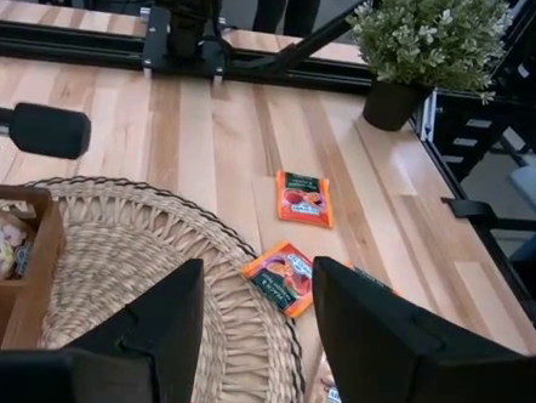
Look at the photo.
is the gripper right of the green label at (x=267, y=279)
no
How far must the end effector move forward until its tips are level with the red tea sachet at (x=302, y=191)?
Approximately 352 mm.
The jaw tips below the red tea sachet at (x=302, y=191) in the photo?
Yes.
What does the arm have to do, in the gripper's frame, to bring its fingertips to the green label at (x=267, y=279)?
Measured from the fingertips in gripper coordinates, the green label at (x=267, y=279) lies 28 mm right, 133 mm down and 228 mm forward.
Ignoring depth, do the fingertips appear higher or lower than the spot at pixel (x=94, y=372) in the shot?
In the shot, the fingertips appear higher than the spot at pixel (x=94, y=372).
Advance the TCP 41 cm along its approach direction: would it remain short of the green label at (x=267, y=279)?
no
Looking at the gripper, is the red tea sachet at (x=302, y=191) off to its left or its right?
Should be right.
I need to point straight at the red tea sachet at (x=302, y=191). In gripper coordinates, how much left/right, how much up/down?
The gripper should go 80 mm right and 85 mm down.
